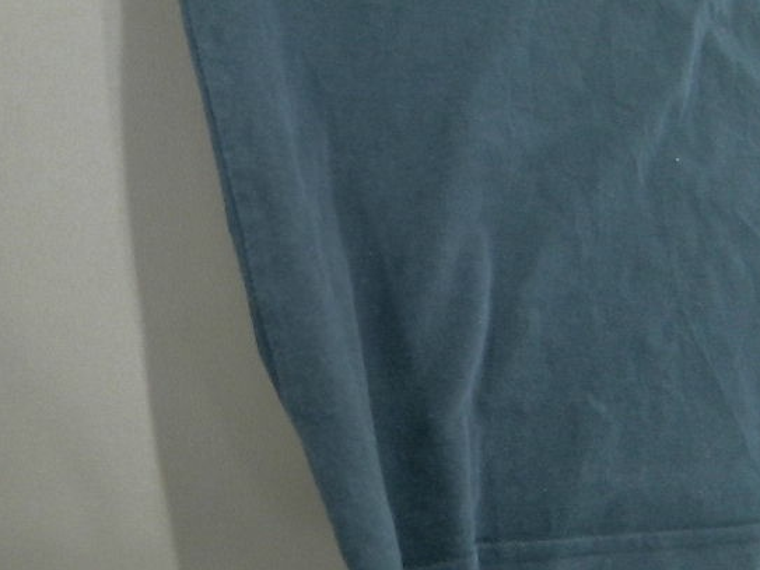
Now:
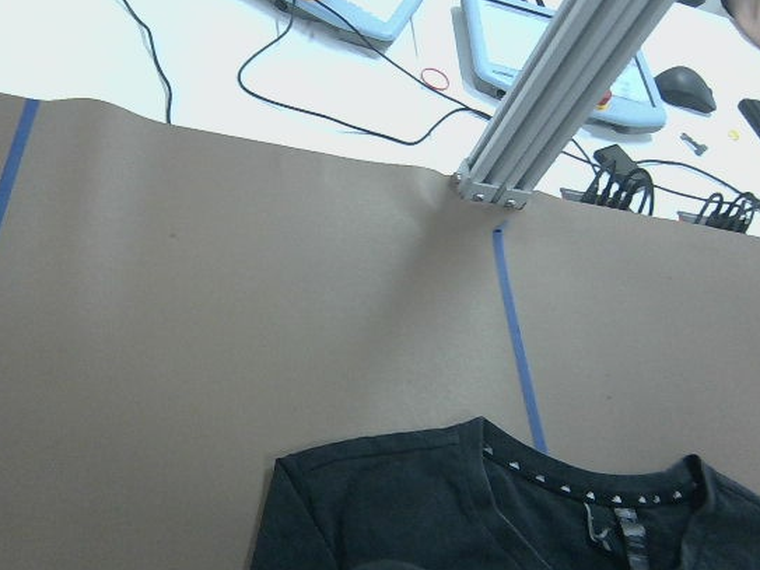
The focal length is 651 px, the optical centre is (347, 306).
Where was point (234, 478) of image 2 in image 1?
out of view
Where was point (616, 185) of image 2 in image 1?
out of view
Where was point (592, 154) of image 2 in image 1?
out of view
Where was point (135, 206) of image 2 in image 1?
out of view
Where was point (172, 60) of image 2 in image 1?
out of view
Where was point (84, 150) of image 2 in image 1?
out of view
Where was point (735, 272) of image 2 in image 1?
out of view
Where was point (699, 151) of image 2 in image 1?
out of view
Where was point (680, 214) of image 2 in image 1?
out of view
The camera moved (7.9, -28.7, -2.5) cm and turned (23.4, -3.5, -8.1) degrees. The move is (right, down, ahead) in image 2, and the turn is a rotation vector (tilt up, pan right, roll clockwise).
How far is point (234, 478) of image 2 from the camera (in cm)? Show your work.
In image 1: out of view, so can't triangulate
Estimated depth ~ 40.5 cm
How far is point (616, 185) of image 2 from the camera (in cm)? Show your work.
In image 1: out of view, so can't triangulate
Estimated depth ~ 83.2 cm
